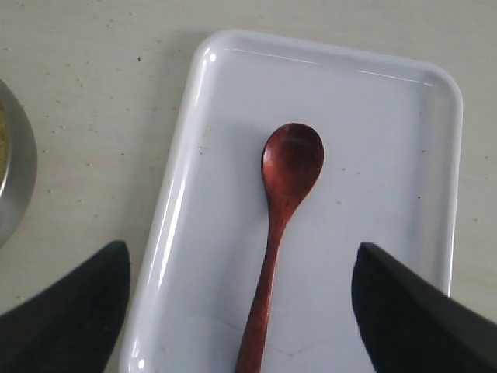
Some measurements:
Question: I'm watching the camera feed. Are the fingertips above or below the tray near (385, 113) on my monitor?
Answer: below

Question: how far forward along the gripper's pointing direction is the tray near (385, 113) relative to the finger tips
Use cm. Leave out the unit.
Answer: 19

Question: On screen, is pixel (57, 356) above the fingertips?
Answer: no

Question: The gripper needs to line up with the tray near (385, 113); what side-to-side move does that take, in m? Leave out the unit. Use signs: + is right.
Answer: 0.11

